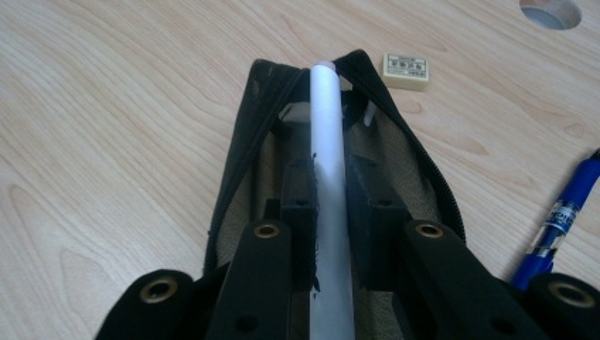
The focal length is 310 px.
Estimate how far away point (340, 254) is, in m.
0.09
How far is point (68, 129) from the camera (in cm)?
20.8
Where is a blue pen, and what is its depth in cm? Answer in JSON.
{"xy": [562, 217], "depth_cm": 17.5}
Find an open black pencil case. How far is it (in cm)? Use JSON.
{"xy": [248, 133], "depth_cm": 12.5}
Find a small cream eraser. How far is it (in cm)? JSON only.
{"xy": [404, 70], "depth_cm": 21.7}
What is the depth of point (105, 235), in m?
0.18
